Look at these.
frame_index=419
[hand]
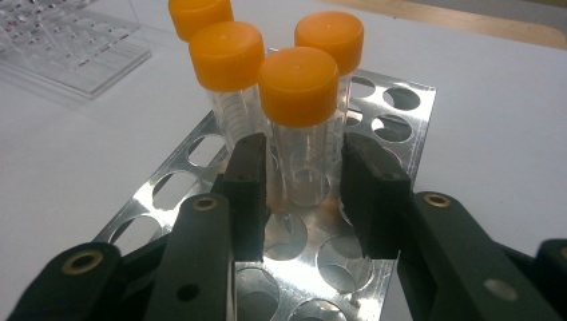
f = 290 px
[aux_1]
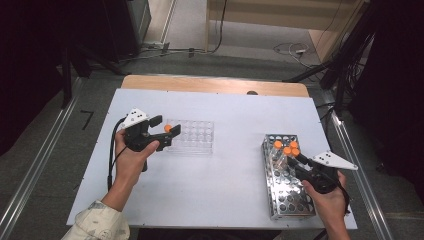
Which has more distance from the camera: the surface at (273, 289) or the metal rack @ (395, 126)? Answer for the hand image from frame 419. the metal rack @ (395, 126)
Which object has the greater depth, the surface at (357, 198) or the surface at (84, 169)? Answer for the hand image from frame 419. the surface at (84, 169)
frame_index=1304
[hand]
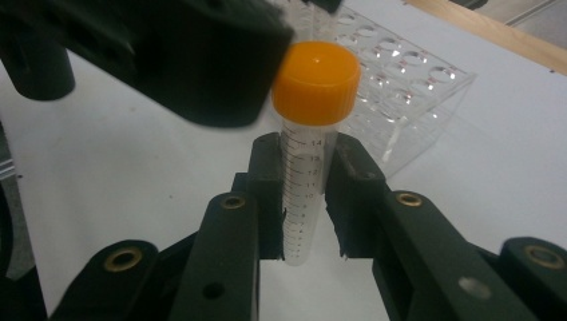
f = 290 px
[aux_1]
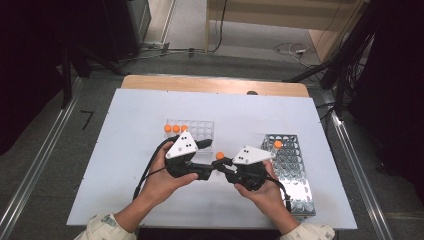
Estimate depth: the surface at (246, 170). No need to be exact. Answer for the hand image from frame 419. 78 millimeters
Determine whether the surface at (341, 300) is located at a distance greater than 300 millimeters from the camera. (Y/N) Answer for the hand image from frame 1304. N
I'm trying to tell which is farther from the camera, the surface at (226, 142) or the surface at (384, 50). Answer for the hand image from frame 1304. the surface at (226, 142)
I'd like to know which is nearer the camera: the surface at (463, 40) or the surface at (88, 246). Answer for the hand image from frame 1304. the surface at (88, 246)
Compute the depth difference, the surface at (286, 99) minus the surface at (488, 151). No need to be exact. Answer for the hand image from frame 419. -153 millimeters
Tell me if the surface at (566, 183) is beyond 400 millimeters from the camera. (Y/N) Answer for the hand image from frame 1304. N
